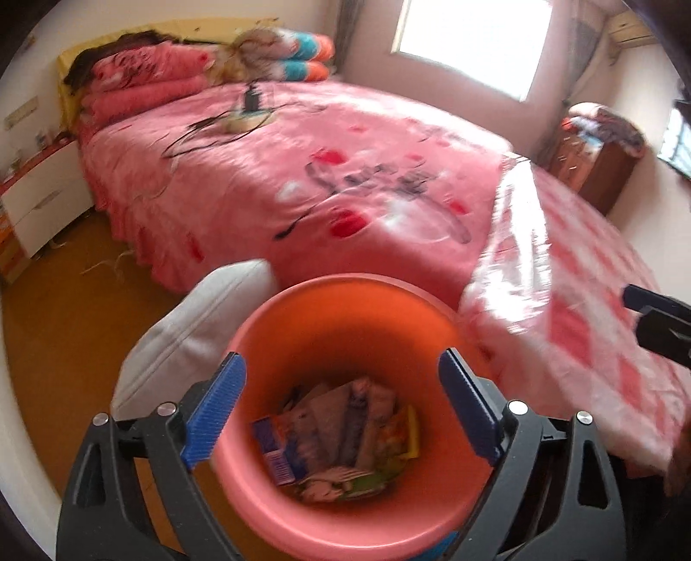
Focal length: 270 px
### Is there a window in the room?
Yes, a bright one.

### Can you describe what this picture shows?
A gripper is held over an open round bin with assorted small packets at the bottom, in a bedroom with a large bed and folded bedding.

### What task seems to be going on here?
Handling a bin of small items

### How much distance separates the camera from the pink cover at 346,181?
About 414 mm

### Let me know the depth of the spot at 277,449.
About 206 mm

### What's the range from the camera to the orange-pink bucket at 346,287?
About 226 mm

